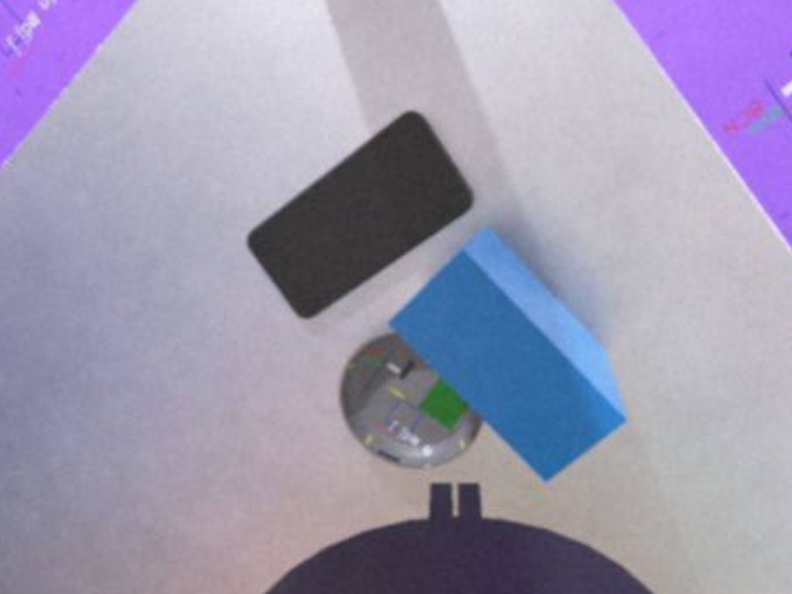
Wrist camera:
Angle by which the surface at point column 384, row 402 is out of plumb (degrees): 90
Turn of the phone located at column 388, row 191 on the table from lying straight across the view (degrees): 36
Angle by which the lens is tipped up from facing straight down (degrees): 19
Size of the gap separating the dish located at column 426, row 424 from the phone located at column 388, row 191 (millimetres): 35
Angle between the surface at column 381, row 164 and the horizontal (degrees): 0
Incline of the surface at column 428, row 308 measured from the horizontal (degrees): 0
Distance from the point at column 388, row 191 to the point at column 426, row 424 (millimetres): 171
